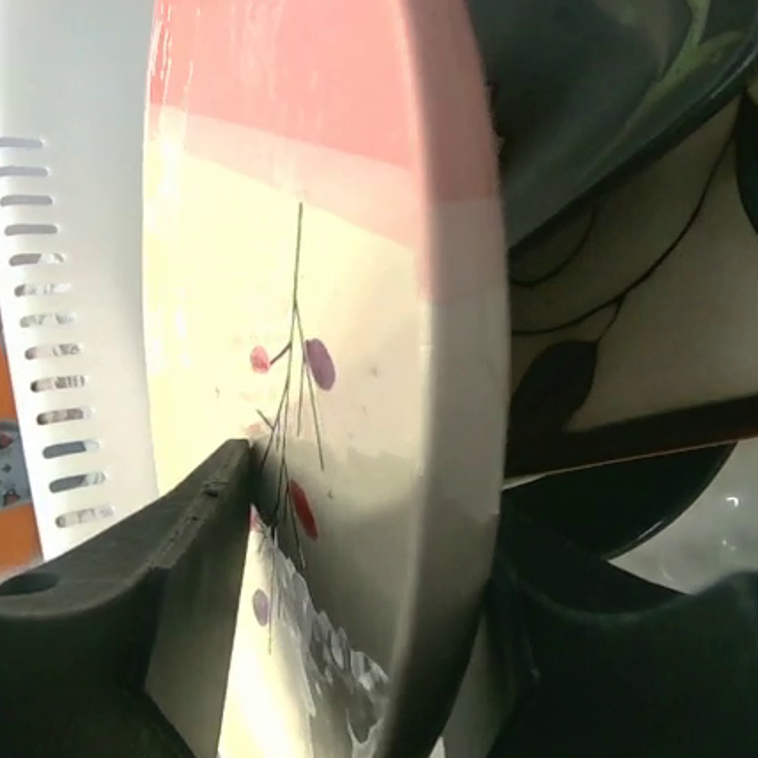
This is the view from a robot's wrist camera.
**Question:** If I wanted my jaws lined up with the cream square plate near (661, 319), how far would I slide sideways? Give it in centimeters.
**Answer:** Maybe 6.1 cm to the right.

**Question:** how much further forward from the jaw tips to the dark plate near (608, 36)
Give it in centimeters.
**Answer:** 4.9 cm ahead.

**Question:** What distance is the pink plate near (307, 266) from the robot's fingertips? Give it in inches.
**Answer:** That's about 2.1 in.

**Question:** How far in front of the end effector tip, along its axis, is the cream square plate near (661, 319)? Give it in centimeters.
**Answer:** About 0.8 cm along the axis.

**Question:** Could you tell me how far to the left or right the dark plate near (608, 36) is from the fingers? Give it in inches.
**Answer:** It's 2.0 in to the right.

